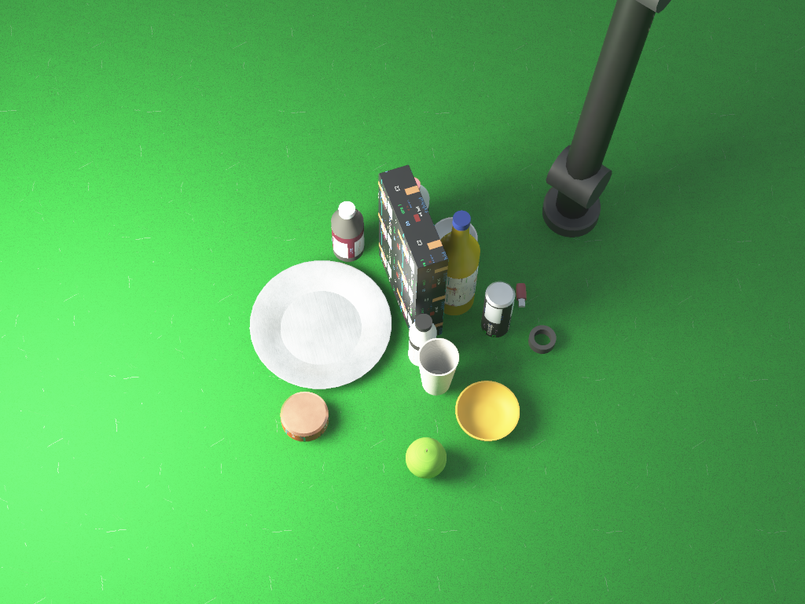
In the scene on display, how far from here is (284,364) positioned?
2632 millimetres

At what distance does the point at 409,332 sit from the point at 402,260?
137mm

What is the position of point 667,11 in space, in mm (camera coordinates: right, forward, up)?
(549, 3004, 601)

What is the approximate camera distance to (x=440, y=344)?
255.7 cm

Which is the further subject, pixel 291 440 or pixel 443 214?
pixel 443 214

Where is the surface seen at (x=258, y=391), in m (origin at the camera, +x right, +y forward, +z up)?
(-0.261, 2.622, -0.161)

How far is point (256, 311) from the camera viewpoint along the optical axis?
2669mm

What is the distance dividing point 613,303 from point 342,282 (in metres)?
0.507

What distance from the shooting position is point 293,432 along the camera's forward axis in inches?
100.51

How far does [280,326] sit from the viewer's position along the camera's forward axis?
8.773 ft

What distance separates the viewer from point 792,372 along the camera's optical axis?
2.652 metres

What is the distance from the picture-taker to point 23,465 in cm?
255.4

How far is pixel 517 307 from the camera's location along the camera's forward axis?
8.864 feet

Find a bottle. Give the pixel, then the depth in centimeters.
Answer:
[461, 265], 252.0 centimeters

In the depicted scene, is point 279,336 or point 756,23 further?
point 756,23

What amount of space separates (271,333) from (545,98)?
74.2cm

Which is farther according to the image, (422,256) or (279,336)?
(279,336)

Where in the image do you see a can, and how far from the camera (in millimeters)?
(498, 309), 2563 millimeters

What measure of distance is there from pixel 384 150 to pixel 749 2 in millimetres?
841
